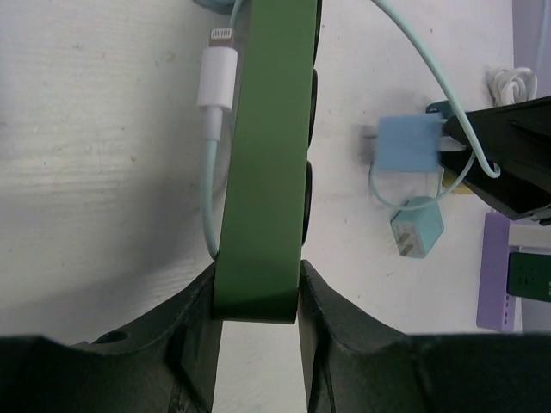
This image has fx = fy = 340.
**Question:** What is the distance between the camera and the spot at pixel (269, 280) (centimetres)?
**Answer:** 11.6 centimetres

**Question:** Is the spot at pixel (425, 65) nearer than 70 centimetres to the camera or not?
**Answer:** yes

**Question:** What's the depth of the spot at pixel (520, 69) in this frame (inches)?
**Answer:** 16.9 inches

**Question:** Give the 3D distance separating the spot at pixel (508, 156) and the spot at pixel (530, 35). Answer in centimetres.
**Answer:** 53.7 centimetres

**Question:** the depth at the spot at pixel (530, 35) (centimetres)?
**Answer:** 56.3 centimetres

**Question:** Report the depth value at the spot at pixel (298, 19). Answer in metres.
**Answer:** 0.137 metres

